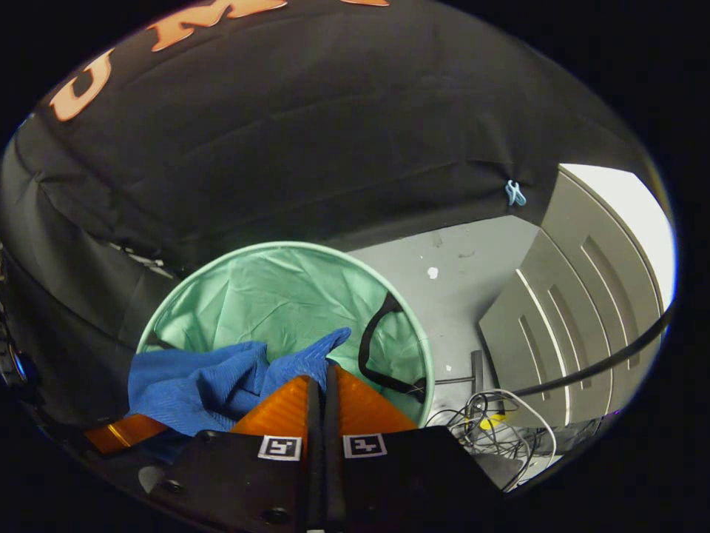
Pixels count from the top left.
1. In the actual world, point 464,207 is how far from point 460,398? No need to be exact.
0.85 m
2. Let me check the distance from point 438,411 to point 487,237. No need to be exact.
0.79 m
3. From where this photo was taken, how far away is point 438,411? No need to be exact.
0.56 m
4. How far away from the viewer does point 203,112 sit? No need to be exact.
0.39 m
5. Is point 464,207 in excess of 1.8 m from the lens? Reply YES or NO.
NO
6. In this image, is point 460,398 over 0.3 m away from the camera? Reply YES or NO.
YES
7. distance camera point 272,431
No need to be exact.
0.07 m
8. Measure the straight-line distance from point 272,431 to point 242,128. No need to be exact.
0.69 m
